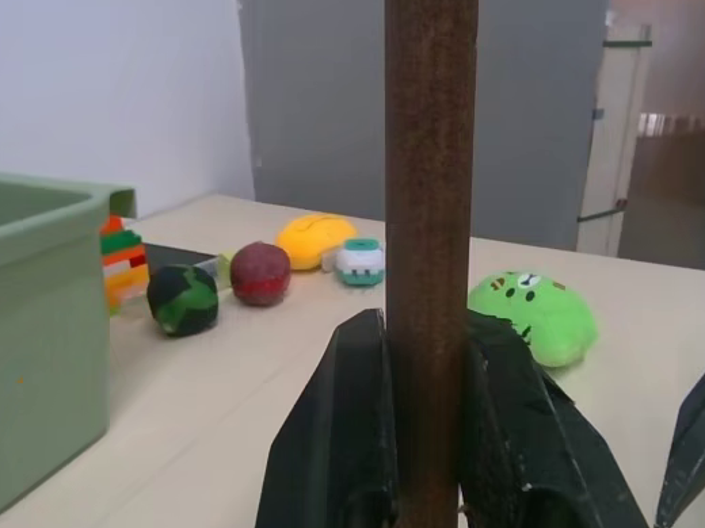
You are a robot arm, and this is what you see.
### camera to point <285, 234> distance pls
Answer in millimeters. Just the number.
543

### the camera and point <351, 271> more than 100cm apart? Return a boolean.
False

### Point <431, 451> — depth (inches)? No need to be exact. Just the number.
3

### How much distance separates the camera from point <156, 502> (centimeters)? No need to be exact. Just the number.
28

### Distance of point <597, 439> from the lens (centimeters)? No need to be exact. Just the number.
6

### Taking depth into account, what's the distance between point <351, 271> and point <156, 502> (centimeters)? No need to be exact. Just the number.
27

